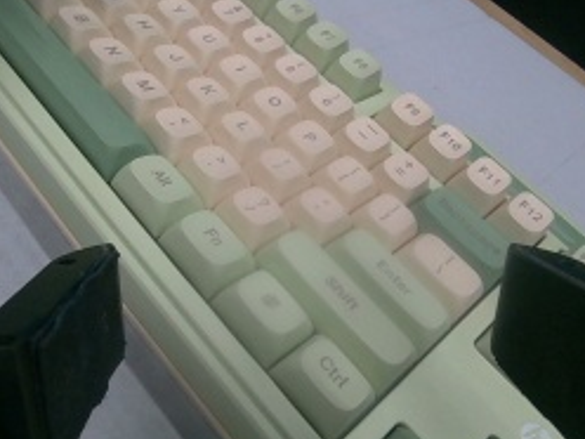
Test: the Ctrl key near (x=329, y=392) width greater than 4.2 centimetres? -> no
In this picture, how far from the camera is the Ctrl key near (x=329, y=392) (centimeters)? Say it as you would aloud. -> twelve centimetres
